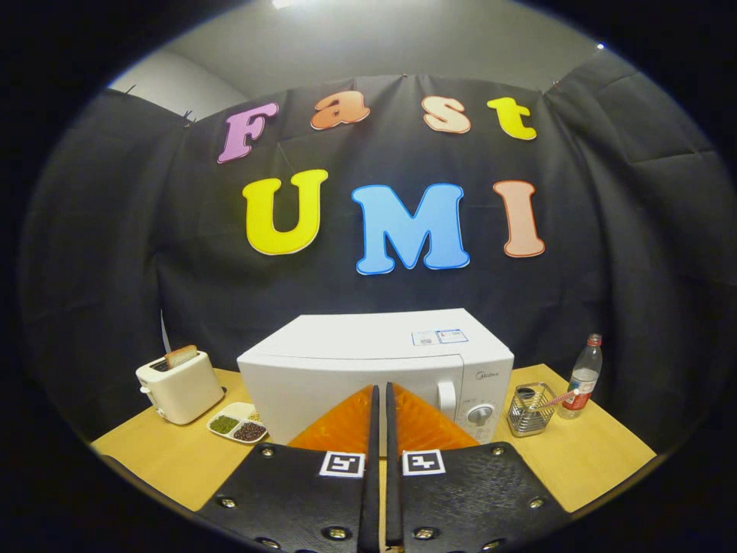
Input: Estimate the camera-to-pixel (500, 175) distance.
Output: 69.6 cm.
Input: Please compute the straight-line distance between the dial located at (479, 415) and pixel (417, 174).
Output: 74.7 cm.
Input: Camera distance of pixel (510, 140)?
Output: 69.0 cm.
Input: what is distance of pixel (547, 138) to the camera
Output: 64.4 cm.
